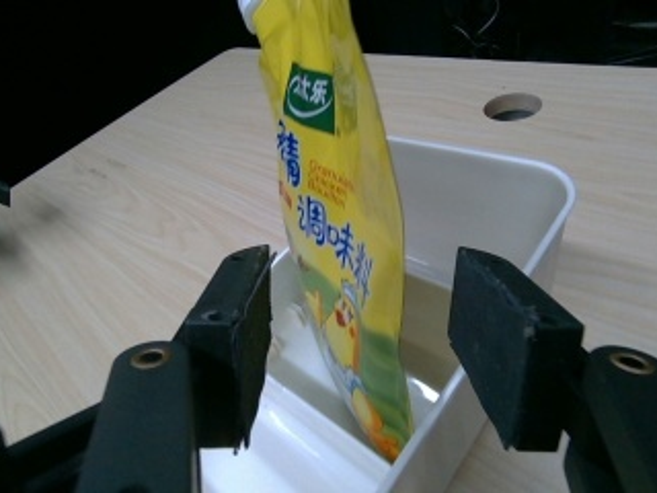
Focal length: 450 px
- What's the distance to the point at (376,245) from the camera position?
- About 0.133 m from the camera.
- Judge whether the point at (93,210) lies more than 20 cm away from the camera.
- Yes.
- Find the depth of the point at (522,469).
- Estimated at 0.204 m.
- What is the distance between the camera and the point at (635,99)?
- Somewhere near 0.365 m.
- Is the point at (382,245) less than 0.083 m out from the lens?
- No.
